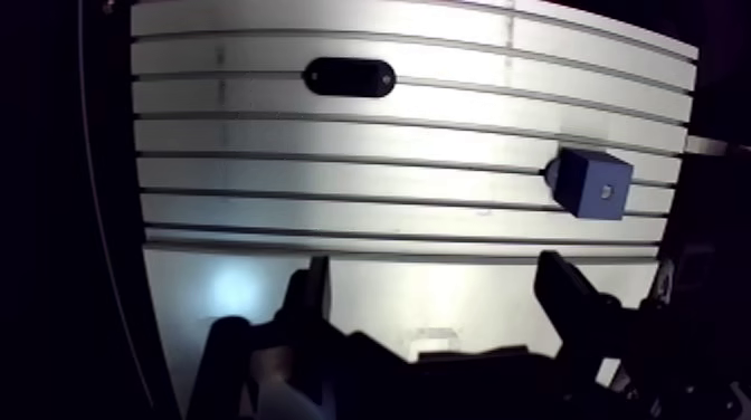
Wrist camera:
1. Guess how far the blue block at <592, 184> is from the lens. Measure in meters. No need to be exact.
Estimated at 0.47 m.
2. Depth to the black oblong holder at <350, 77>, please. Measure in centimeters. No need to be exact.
Depth: 47 cm.
